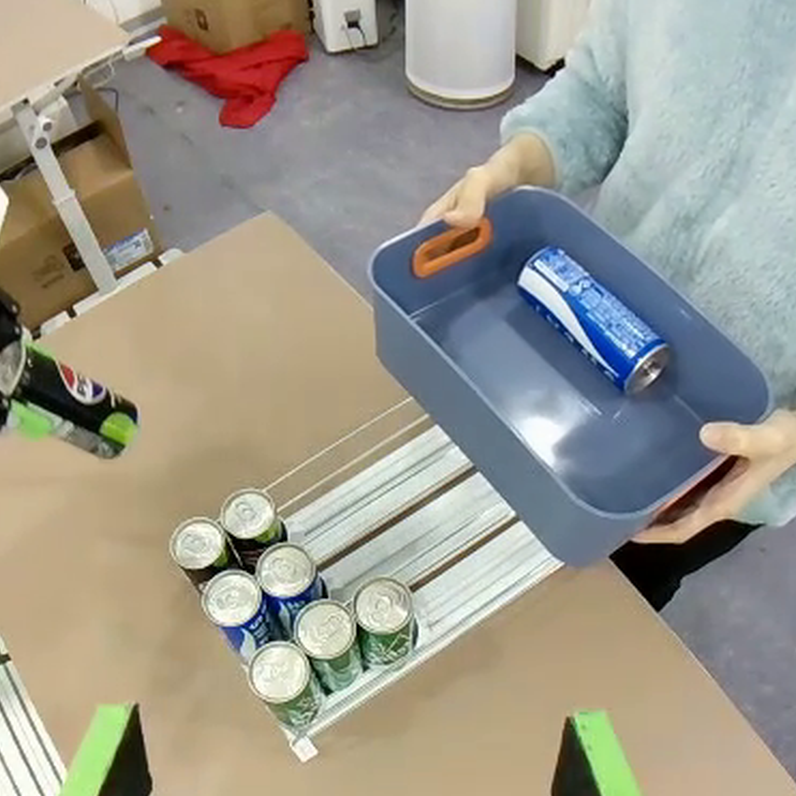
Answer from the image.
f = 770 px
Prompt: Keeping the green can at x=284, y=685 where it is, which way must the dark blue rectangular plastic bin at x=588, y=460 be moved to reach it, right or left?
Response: left

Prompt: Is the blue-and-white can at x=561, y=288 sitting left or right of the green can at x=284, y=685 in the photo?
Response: right

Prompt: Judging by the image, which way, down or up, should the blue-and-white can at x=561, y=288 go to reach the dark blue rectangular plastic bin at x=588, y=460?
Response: down

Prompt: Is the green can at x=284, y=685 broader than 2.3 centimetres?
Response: yes

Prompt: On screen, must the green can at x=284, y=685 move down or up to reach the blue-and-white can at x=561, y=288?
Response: up

